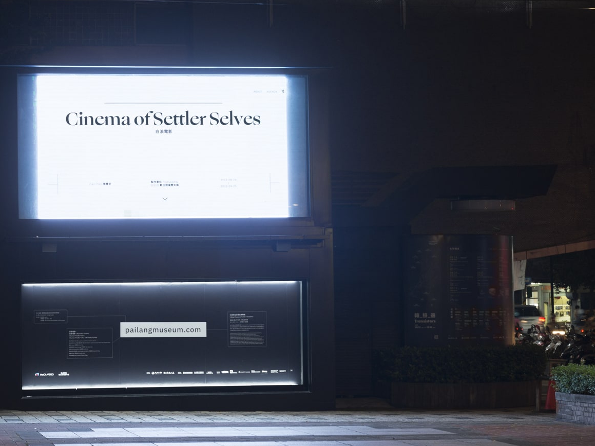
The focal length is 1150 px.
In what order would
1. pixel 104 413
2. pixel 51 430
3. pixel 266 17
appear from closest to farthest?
pixel 51 430 < pixel 104 413 < pixel 266 17

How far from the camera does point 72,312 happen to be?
21.9 metres

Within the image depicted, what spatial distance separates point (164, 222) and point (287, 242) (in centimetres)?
242

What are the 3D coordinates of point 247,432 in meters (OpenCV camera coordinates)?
(-0.79, 3.31, 18.09)

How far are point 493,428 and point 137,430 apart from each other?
231 inches

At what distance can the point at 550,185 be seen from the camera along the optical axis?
2488 cm

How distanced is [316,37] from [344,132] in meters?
2.32

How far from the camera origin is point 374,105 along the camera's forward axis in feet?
87.9

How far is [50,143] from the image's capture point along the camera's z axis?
2165cm

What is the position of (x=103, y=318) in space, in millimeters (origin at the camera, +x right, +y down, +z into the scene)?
(-3739, 1851, 22004)

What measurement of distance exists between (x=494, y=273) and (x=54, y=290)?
8873 millimetres

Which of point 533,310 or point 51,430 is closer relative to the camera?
point 51,430

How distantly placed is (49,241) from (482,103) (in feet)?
36.7

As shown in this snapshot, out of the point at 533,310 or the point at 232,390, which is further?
the point at 533,310

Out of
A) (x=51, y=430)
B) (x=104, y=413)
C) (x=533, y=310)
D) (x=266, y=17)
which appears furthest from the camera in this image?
(x=533, y=310)

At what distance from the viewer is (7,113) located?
21.6 m

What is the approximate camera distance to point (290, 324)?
2268 cm

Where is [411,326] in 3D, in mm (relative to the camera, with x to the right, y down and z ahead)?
(2332, 2113, 23617)

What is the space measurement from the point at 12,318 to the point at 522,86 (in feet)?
43.7

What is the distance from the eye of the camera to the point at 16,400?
70.4 ft

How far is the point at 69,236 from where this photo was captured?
849 inches

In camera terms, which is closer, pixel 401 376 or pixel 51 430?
pixel 51 430

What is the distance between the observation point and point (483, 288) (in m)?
23.5
